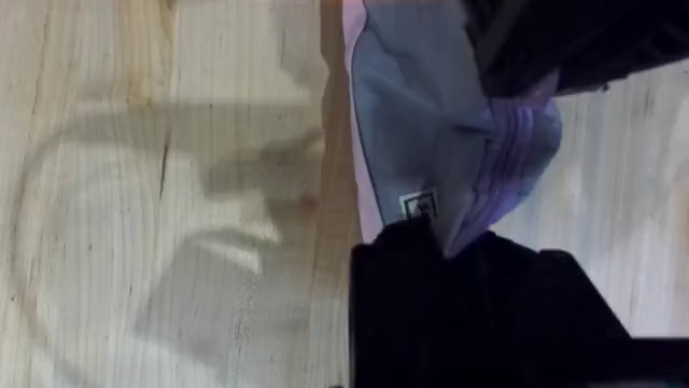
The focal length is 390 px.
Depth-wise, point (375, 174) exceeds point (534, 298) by 6.4 cm.
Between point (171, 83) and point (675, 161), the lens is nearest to point (171, 83).
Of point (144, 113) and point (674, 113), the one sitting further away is point (674, 113).
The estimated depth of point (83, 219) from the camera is 21.4 cm.
